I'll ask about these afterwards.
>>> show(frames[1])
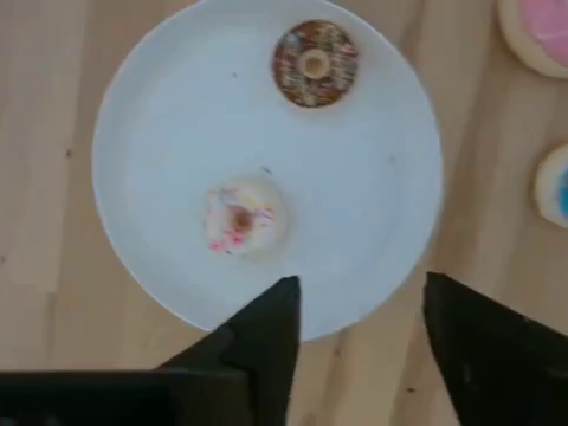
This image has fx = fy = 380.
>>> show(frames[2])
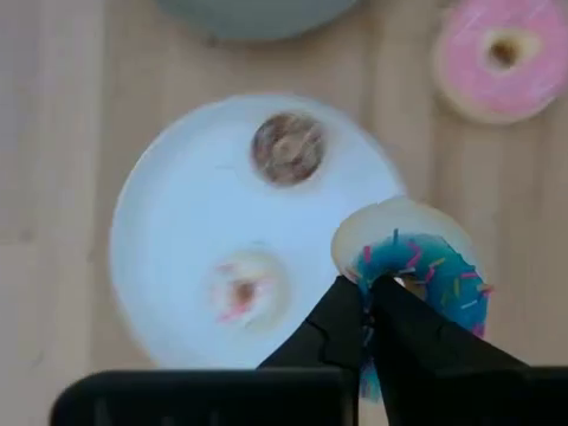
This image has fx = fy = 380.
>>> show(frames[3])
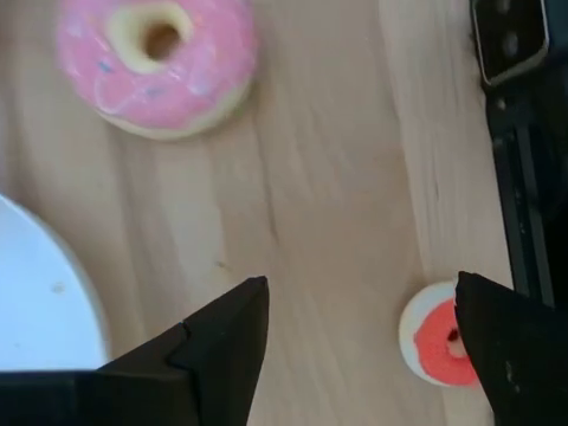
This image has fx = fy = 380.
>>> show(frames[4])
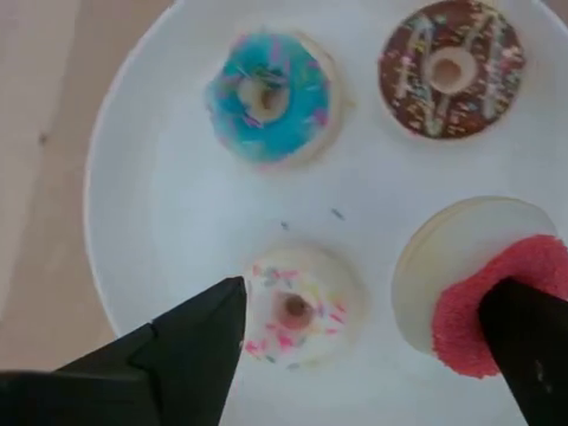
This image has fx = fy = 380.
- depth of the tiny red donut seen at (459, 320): 9.5 centimeters
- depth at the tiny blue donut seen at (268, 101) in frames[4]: 14.4 centimeters
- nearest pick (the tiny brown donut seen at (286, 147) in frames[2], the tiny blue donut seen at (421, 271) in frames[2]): the tiny blue donut
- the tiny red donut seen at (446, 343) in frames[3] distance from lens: 17.7 centimeters
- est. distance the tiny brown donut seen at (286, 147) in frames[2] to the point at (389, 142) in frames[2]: 7.2 centimeters
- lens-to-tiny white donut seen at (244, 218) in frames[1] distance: 23.4 centimeters
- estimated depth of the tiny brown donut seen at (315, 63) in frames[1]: 21.7 centimeters
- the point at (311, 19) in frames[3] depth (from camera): 19.5 centimeters
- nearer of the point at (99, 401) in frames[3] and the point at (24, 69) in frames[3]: the point at (99, 401) in frames[3]
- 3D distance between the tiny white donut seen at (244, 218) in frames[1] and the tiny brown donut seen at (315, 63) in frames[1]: 9.9 centimeters
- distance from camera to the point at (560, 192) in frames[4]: 13.2 centimeters
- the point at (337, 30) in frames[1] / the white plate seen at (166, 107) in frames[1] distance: 10.9 centimeters
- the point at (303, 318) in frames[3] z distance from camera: 19.7 centimeters
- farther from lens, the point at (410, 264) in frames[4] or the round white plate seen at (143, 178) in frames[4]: the round white plate seen at (143, 178) in frames[4]
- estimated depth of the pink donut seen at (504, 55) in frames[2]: 23.2 centimeters
